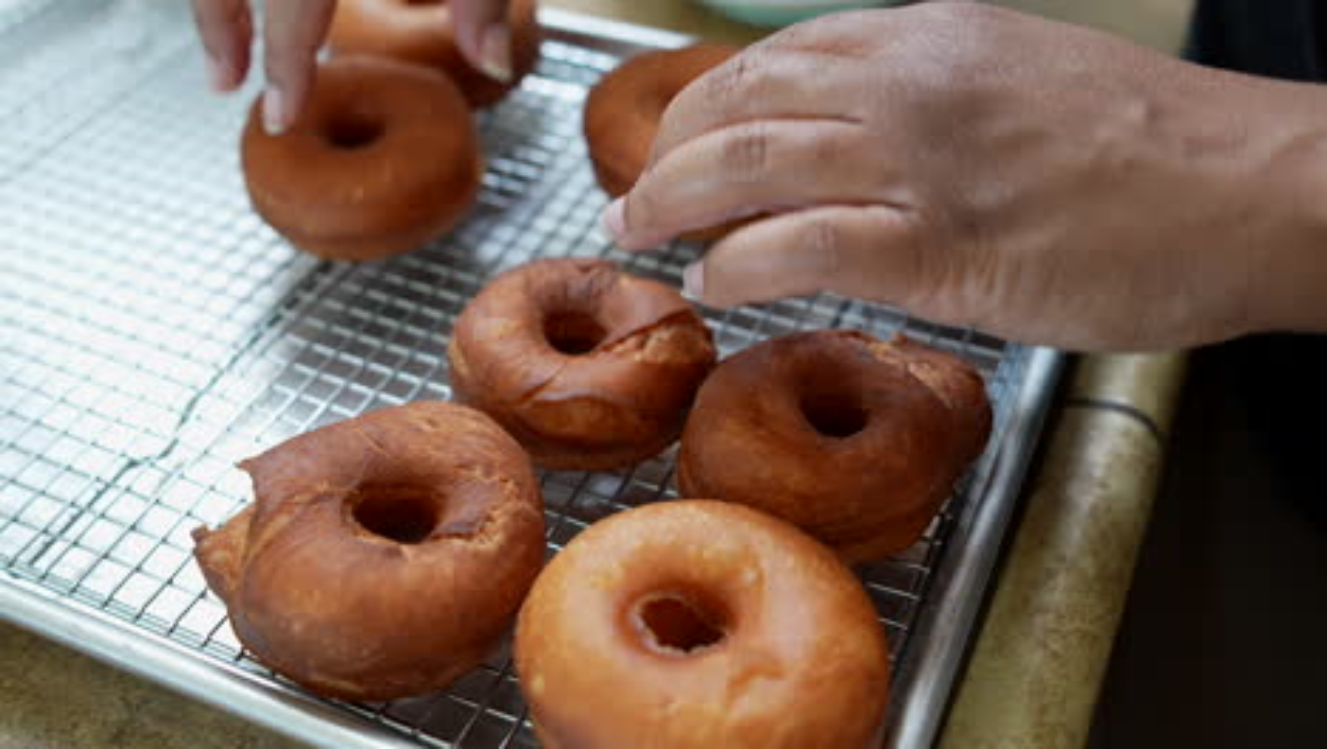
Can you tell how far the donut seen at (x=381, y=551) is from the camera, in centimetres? About 48.1 centimetres
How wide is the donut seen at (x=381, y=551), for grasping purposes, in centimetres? About 8.5 centimetres
